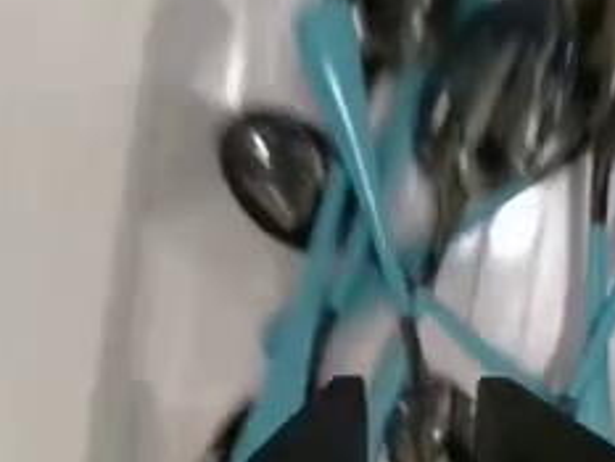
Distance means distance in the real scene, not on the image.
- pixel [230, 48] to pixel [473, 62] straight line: 0.08 m
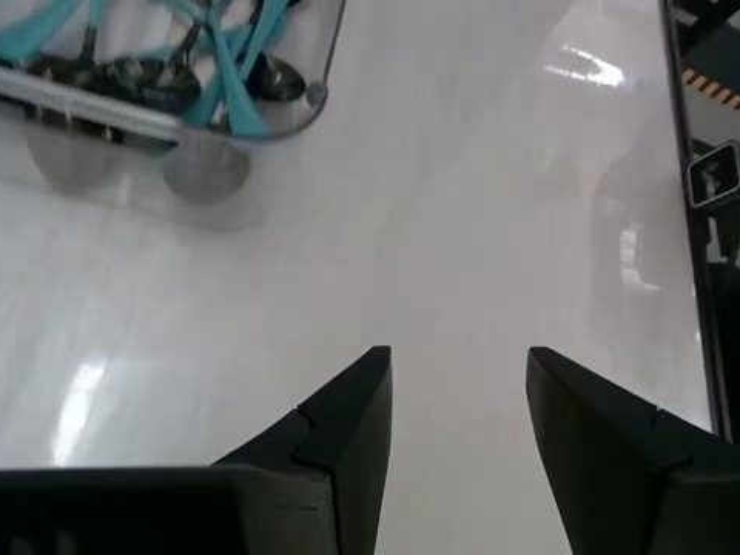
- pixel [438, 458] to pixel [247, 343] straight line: 0.12 m
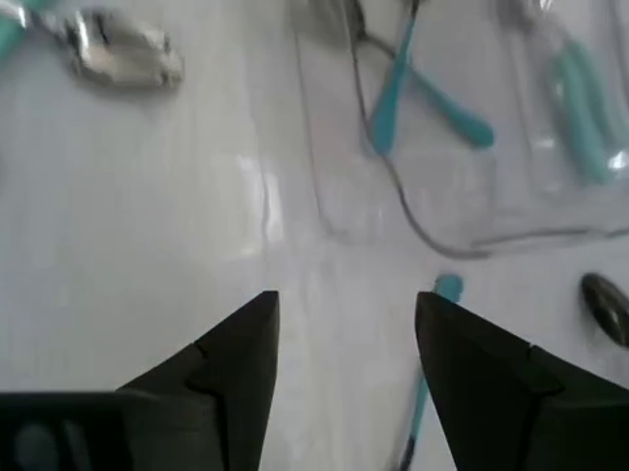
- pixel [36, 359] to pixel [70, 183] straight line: 0.09 m
